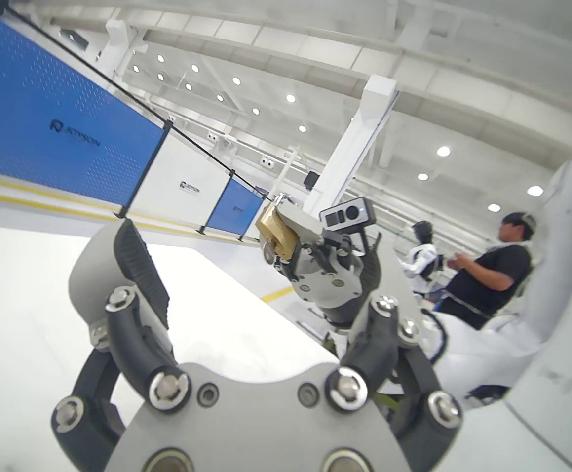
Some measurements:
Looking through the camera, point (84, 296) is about 9 centimetres away.
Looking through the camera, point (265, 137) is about 728 centimetres away.
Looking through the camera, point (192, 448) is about 6 centimetres away.
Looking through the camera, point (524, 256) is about 149 centimetres away.
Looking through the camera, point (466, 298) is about 161 centimetres away.
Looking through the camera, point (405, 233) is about 706 centimetres away.
